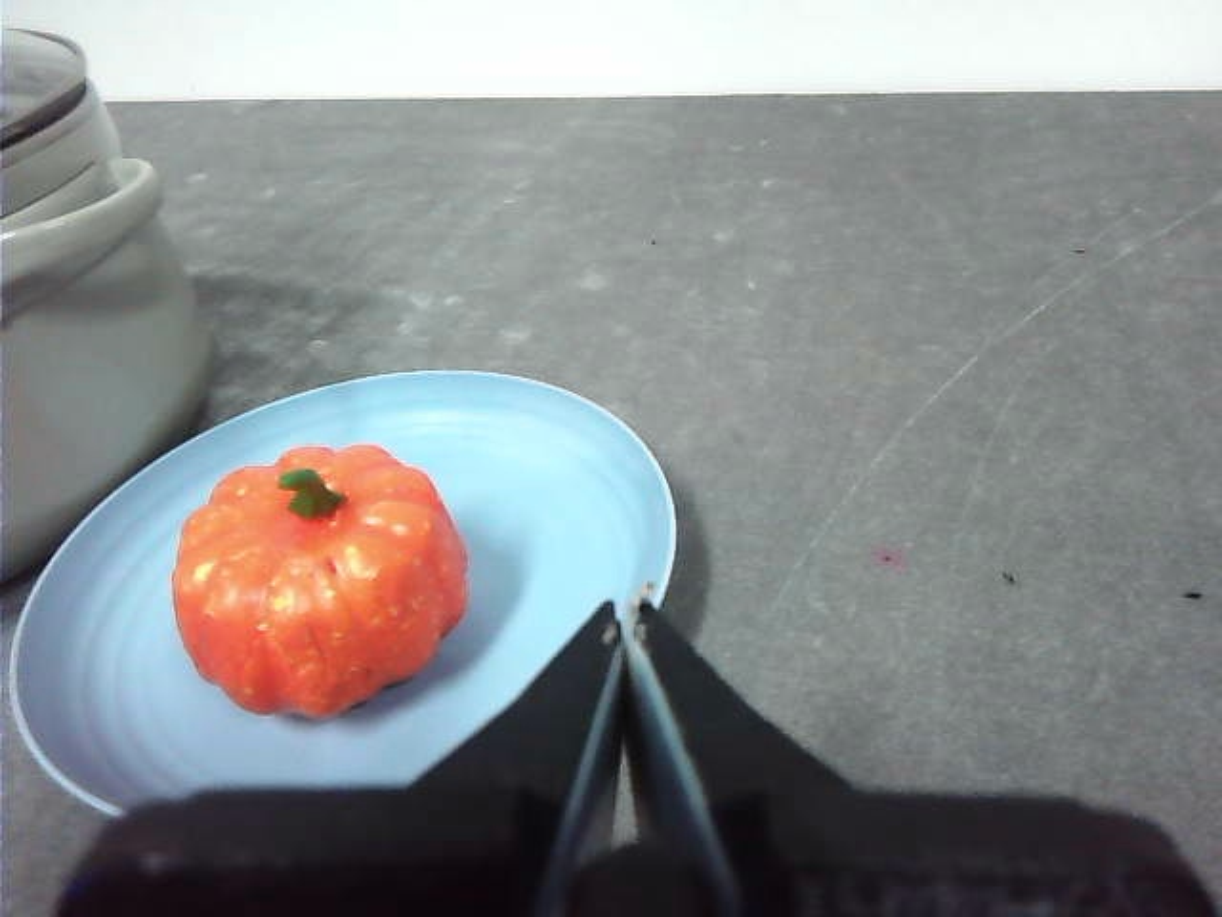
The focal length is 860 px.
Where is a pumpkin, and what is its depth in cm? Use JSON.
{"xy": [321, 575], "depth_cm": 22.0}
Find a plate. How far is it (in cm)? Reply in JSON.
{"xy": [554, 478], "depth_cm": 32.0}
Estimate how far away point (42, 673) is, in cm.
24.8
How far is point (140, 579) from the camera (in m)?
0.291
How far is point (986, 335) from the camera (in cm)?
38.6
